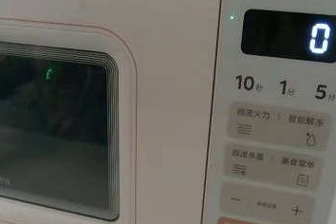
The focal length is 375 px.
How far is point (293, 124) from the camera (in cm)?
21.7
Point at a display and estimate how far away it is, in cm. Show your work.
Position in the image: (294, 37)
Edge pixels: (291, 59), (295, 12)
Apparent size = sqrt((295 - 291)^2 + (59 - 12)^2) = 47 px
Actual size: about 2.4 cm
Depth = focal length * actual size / apparent size = 375 * 2.4 / 47 = 19.1 cm
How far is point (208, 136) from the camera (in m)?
0.234
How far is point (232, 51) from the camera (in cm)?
21.1
